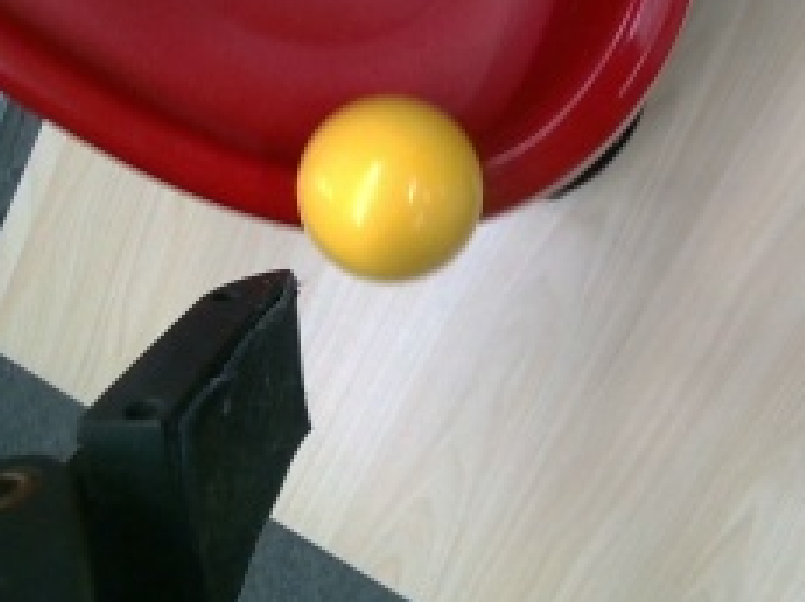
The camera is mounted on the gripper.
Q: How about the yellow ball, does it exceed 5 cm across? Answer in JSON.
A: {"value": false}
Q: What's the distance to the red shelf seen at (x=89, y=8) from the camera position, in centimetres? Answer in JSON.
A: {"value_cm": 13.2}
Q: Let me know the depth of the yellow ball. I need it in centimetres. Answer in JSON.
A: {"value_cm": 11.6}
